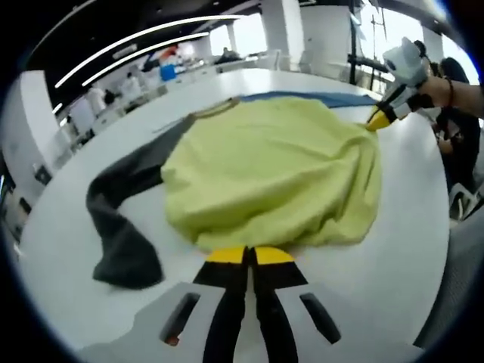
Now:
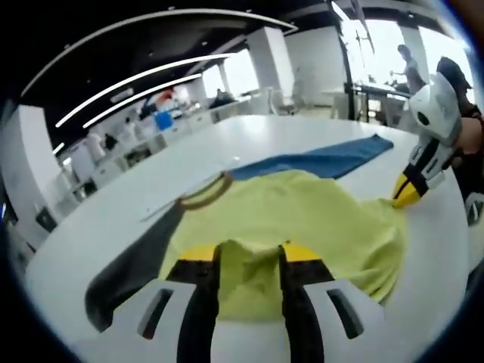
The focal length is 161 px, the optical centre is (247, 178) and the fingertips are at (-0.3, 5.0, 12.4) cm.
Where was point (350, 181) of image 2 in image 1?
[336, 110]
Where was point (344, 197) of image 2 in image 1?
[327, 113]
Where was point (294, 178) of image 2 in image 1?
[289, 100]
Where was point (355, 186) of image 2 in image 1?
[339, 113]
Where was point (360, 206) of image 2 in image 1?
[339, 121]
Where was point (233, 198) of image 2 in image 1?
[238, 111]
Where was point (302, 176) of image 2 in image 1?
[296, 99]
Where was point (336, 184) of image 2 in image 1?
[322, 104]
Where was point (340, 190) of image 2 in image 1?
[325, 108]
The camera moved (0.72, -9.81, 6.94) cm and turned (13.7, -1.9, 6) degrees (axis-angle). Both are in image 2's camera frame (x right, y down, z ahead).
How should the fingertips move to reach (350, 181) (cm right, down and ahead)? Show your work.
Match in image 1: (336, 110)
Lens distortion: too large to triangulate
Depth by eye ~ 24.3 cm
Right of the camera ~ 18.2 cm
Down from the camera ~ 0.5 cm
From the fingertips = (right, down, depth) - fingertips = (18.2, 0.5, 24.3) - (-0.3, 5.0, 12.4) = (18.5, -4.5, 11.9) cm
Would closing now pinch that exact spot? no
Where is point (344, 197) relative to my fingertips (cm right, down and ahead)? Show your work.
Match in image 1: (327, 113)
Lens distortion: too large to triangulate
Depth by eye ~ 19.8 cm
Right of the camera ~ 13.7 cm
Down from the camera ~ 2.7 cm
From the fingertips = (right, down, depth) - fingertips = (13.7, 2.7, 19.8) - (-0.3, 5.0, 12.4) = (14.0, -2.3, 7.4) cm
Would closing now pinch that exact spot? no
